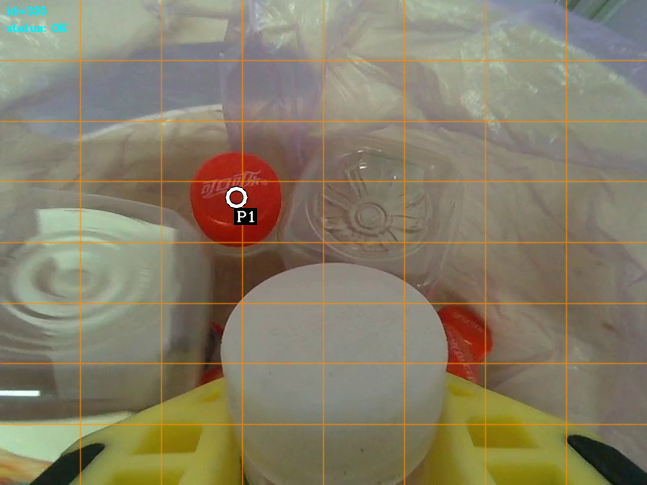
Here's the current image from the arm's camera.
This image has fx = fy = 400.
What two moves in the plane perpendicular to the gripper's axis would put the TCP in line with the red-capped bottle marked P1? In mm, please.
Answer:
Approximately 31 mm left and 33 mm up.
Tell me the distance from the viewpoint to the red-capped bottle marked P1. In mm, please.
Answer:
Somewhere near 126 mm.
